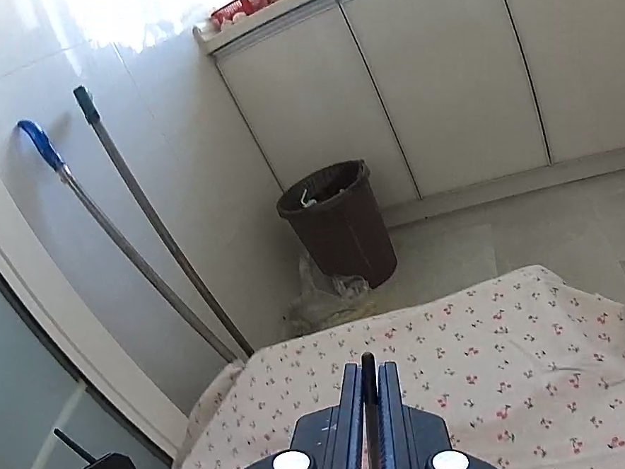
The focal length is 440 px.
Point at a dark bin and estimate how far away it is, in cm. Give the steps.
Pixel: (341, 230)
Edge pixels: (302, 242), (381, 216)
Span in the image = √((381 − 302)² + (242 − 216)²) = 83 px
True span ≈ 21.3 cm
Depth = focal length × true span / span in the image = 440 × 21.3 / 83 = 112.9 cm
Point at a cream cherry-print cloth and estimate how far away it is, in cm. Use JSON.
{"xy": [537, 380], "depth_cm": 44.1}
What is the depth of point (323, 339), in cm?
65.5
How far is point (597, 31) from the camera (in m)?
0.885
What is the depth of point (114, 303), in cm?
66.7
